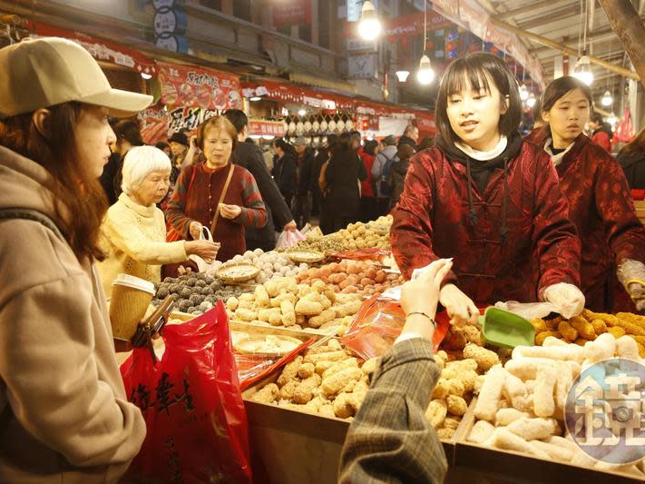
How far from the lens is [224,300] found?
3.16 meters

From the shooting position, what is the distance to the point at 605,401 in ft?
4.86

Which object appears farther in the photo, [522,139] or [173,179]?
[173,179]

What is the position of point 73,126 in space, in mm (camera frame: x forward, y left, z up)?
(1252, 634, 293)

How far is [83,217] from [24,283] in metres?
0.26

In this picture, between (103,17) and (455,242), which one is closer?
(455,242)

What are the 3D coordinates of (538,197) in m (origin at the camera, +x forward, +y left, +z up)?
(2.27, -1.00, 0.21)

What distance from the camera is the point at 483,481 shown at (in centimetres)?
142

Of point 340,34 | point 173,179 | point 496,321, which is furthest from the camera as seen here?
point 340,34

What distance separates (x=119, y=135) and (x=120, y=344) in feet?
16.4

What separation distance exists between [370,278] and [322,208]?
238 inches

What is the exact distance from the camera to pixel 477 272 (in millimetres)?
2336

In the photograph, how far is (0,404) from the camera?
3.75 feet

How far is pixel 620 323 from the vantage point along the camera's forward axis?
2149 millimetres

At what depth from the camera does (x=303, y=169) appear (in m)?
11.2

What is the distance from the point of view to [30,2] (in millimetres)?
6222

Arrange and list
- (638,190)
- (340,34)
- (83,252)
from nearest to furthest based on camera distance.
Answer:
1. (83,252)
2. (638,190)
3. (340,34)

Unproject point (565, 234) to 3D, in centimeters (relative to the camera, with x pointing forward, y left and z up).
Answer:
(220, -110, 3)

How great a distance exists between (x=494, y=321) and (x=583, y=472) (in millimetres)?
803

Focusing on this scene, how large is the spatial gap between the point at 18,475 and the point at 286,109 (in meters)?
16.8

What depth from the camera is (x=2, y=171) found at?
1.10m

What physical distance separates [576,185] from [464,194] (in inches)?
48.9

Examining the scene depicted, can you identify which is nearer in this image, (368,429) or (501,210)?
(368,429)
